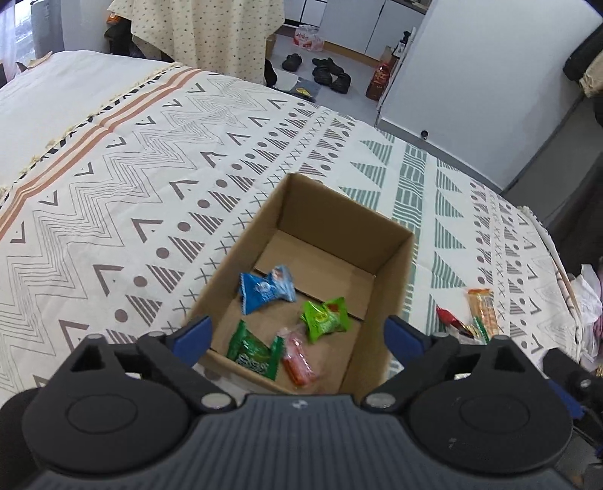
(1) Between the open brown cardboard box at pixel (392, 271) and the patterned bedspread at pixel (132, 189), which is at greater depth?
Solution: The patterned bedspread
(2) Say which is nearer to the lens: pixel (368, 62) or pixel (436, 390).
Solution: Pixel (436, 390)
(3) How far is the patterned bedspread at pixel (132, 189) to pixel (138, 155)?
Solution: Approximately 84mm
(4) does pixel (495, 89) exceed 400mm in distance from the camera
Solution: Yes
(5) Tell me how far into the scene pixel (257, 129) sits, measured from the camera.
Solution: Approximately 498mm
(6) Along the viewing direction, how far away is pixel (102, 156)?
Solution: Approximately 375mm
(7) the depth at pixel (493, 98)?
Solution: Approximately 1040mm
